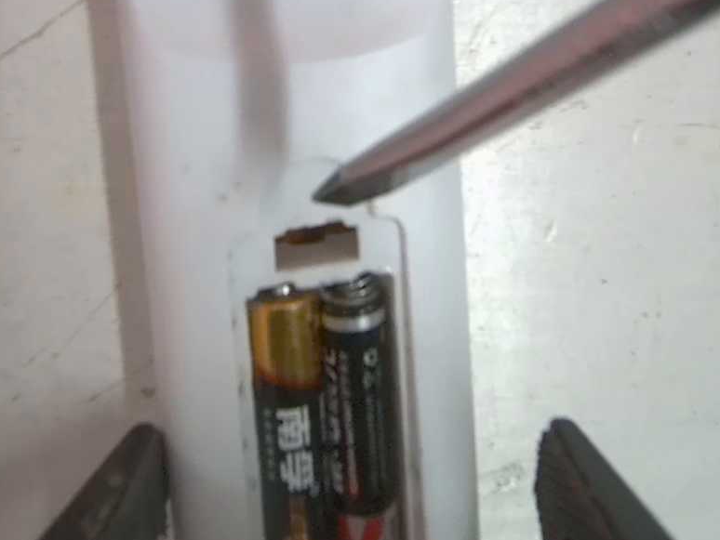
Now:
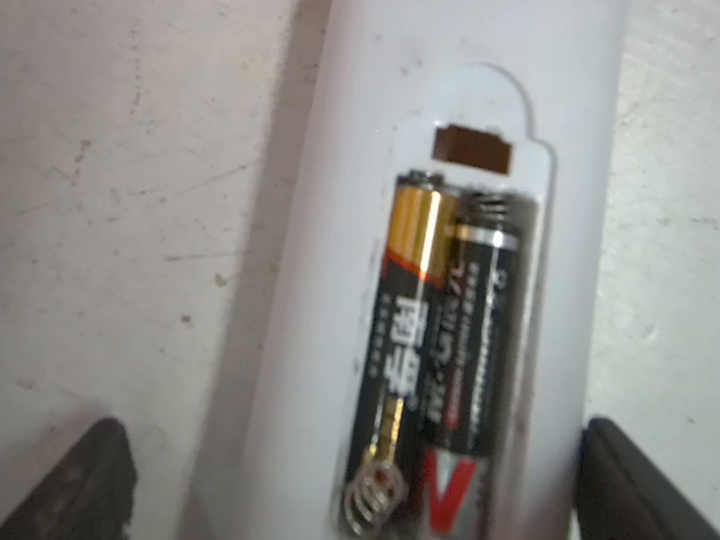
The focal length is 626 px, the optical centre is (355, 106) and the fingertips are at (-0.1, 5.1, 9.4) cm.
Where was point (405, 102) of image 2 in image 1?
[233, 228]
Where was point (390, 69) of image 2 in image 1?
[207, 199]
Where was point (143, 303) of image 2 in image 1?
[87, 446]
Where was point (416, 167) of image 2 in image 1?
[263, 286]
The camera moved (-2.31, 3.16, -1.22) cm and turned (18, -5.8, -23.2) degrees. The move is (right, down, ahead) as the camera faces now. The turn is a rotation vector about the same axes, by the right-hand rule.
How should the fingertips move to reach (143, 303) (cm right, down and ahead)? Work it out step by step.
Match in image 1: (87, 446)
Lens distortion: small
Without the rotation = (87, 446) rotated by (-18, 5.8, 23.2) degrees = (-63, 566)
Shift in y = 566 − 303 = 263 px
Pixels from centre = 566 − 106 = 460 px
Depth = (focal length × move down − pixels from centre × move ahead) ÷ shift = (626 × 3.16 − 460 × (-1.22)) ÷ 263 = (1978.16 − (-561.2)) ÷ 263 = 2539.36 ÷ 263 = 9.7 cm
Right of the camera = (x − centre x) × depth ÷ focal length = (143 − 355) × 9.7 ÷ 626 = -3.3 cm
Down from the camera = (y − centre y) × depth ÷ focal length = (303 − 106) × 9.7 ÷ 626 = 3.1 cm
Offset = (right, down, depth) − fingertips = (-3.3, 3.1, 9.7) − (-0.1, 5.1, 9.4) = (-3.2, -2.0, 0.3) cm
Between the fingers? no
